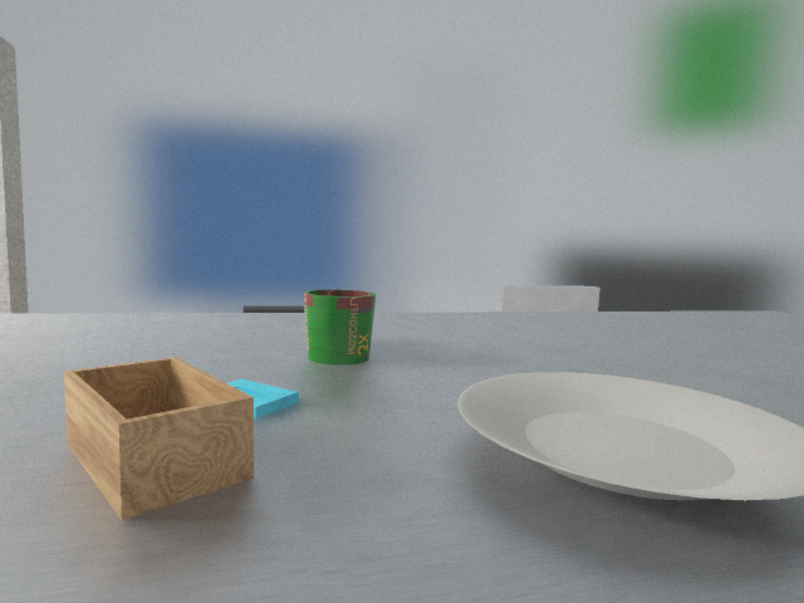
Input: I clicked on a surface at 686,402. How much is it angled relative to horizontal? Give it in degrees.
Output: 26°
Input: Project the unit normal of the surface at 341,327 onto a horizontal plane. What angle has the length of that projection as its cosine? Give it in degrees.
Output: 4°
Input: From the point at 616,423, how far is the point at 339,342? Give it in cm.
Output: 26.4cm
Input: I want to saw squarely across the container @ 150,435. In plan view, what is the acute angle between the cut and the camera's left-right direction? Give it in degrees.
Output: 44°
